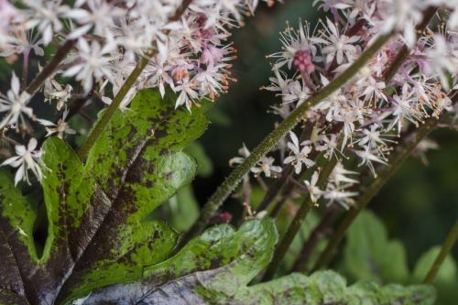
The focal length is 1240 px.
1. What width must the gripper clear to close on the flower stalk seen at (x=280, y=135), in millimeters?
2 millimeters
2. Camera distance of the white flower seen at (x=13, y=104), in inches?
It's roughly 9.3 inches from the lens.
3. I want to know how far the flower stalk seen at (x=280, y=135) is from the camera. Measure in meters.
The depth is 0.245 meters.
